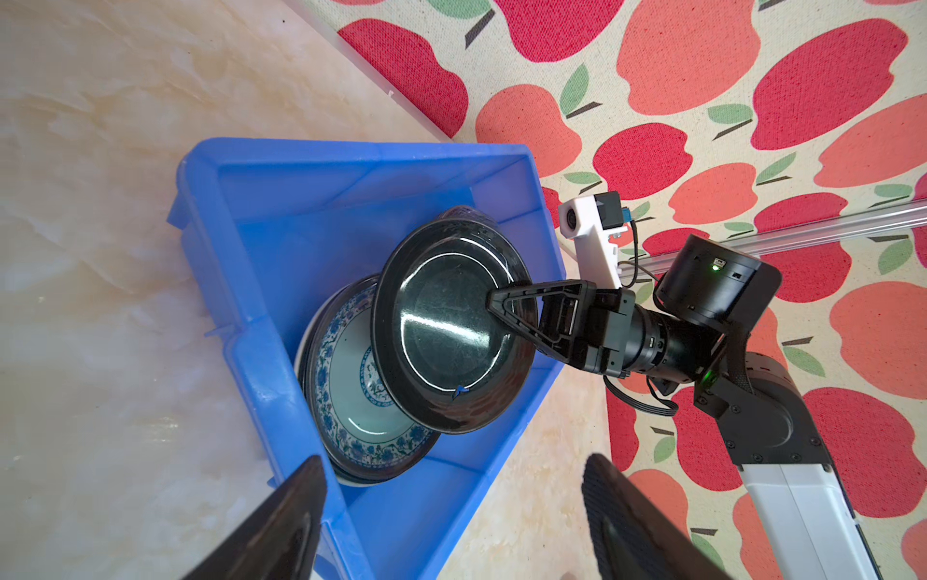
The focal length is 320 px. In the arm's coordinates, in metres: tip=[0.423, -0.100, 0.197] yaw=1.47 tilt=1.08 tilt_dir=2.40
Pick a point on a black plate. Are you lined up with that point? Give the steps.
Black plate: pixel (452, 326)
Going straight down, the gripper lands at: (308, 446)
Gap right in the picture ≈ 0.111 m
Gap up in the picture ≈ 0.071 m
Picture right, in the arm's axes = (cos(yaw), sin(yaw)) = (cos(1.47), sin(1.47)) = (0.101, 0.995)
Picture up, in the arm's axes = (-sin(yaw), cos(yaw)) = (-0.995, 0.101)
Move = gap right · picture right + gap up · picture up = 0.111 · (0.101, 0.995) + 0.071 · (-0.995, 0.101) = (-0.059, 0.118) m
Goal = tip + move = (0.423, -0.100) + (-0.059, 0.118) = (0.364, 0.018) m
Length of the move = √((-0.059)² + 0.118²) = 0.132 m
Lined up (within 0.02 m)? 0.132 ≥ 0.02, so no
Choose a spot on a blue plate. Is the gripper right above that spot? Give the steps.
Blue plate: pixel (351, 401)
Going straight down, the gripper lands at: (308, 446)
Gap right in the picture ≈ 0.067 m
Gap up in the picture ≈ 0.018 m
Picture right, in the arm's axes = (cos(yaw), sin(yaw)) = (cos(1.47), sin(1.47)) = (0.101, 0.995)
Picture up, in the arm's axes = (-sin(yaw), cos(yaw)) = (-0.995, 0.101)
Move = gap right · picture right + gap up · picture up = 0.067 · (0.101, 0.995) + 0.018 · (-0.995, 0.101) = (-0.011, 0.068) m
Goal = tip + move = (0.423, -0.100) + (-0.011, 0.068) = (0.412, -0.032) m
Length of the move = √((-0.011)² + 0.068²) = 0.069 m
Lined up (within 0.02 m)? 0.069 ≥ 0.02, so no
